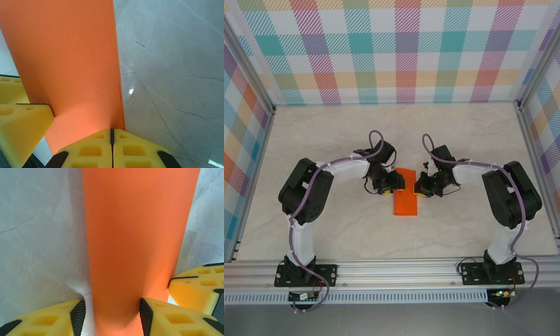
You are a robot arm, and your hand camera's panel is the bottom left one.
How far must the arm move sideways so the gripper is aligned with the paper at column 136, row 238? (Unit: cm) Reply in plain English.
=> The side-to-side move that centers the gripper on the paper at column 136, row 238 is 1.6 centimetres right.
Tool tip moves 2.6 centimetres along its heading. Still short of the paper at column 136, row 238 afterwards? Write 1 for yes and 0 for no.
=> 0
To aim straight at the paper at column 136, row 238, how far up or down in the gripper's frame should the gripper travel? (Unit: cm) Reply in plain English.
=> To bring the jaws onto the paper at column 136, row 238 vertically in the wrist view, the gripper should travel 4.3 centimetres up.
